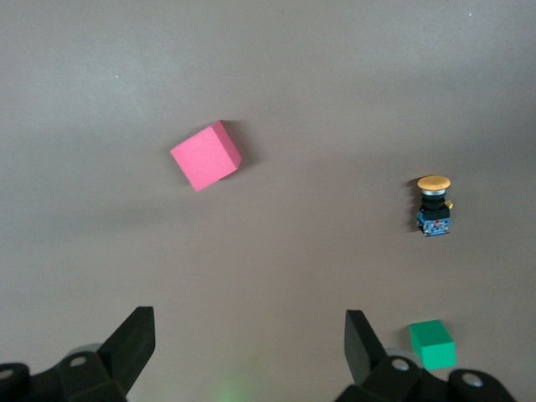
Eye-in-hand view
If this photo were rotated 180 degrees, which side would the green cube near (432, 344) be on, left or right?
Left
If the button near (433, 206) were knocked straight sideways toward the closer of the photo's left and right edges, which edge would it head for, right or left?
Right
If the image were rotated 90 degrees counterclockwise, would the green cube near (432, 344) be below or above the red cube near (206, 156)?
Above
If the gripper ignored the item closer to the image's top edge, which of the green cube near (432, 344) or the red cube near (206, 156) would it pick?
The green cube
If the frame were rotated by two half-turns, where would the red cube near (206, 156) sit relative to the button near (433, 206), right or left?
Left
